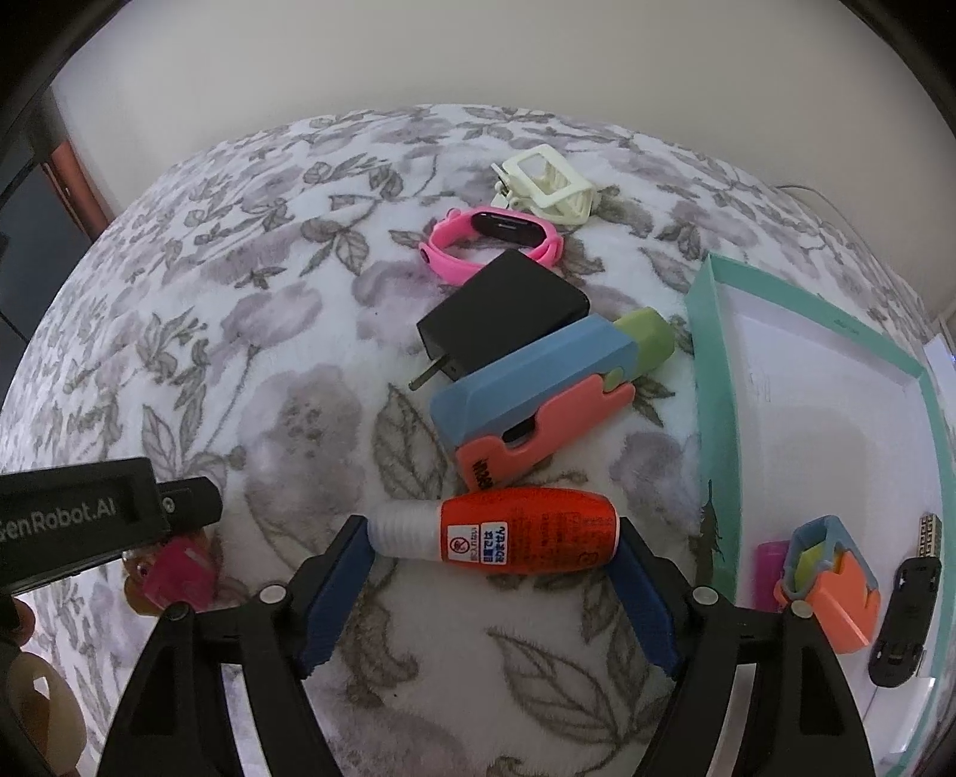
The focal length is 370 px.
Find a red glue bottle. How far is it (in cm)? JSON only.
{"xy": [526, 532], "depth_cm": 9.9}
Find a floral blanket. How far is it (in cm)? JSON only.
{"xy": [251, 358], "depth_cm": 15.3}
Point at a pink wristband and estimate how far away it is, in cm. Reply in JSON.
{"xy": [478, 239], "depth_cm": 18.0}
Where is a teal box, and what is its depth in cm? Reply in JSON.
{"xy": [714, 370], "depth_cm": 12.1}
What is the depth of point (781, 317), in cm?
14.5
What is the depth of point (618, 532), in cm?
9.9
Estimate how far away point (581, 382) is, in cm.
10.8
